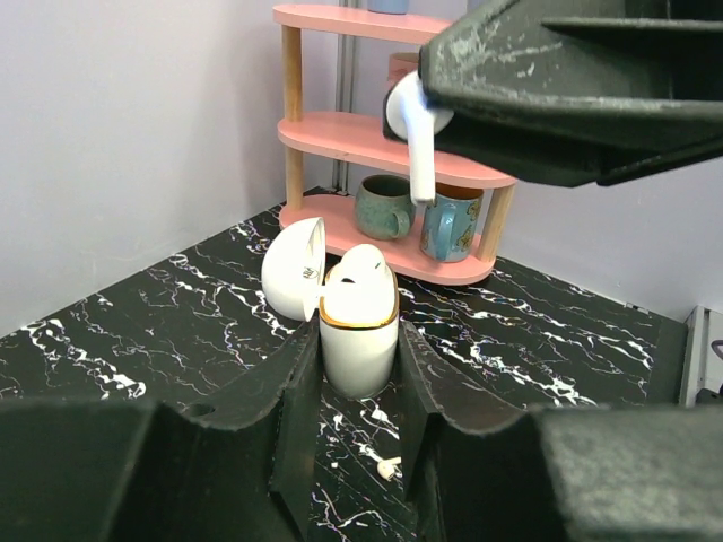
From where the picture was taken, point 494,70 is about 0.099 m away.
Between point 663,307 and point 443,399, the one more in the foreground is point 443,399.
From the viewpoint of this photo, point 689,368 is 0.602 m away.
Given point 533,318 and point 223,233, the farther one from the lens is point 223,233.
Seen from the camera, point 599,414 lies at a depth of 0.034 m.
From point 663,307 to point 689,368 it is 0.184 m.
